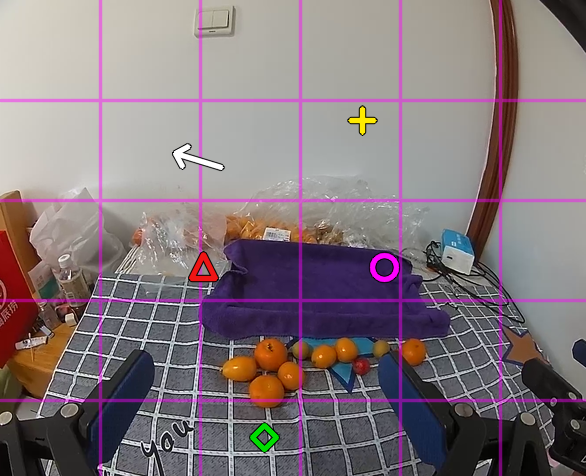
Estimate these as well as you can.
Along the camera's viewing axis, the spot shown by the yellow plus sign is 0.601 meters out.
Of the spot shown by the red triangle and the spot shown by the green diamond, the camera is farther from the spot shown by the red triangle.
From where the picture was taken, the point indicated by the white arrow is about 0.587 meters away.
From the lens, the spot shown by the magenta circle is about 0.547 meters away.
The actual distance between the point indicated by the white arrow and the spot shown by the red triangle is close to 0.312 meters.
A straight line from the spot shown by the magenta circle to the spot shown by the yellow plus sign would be 0.353 meters long.
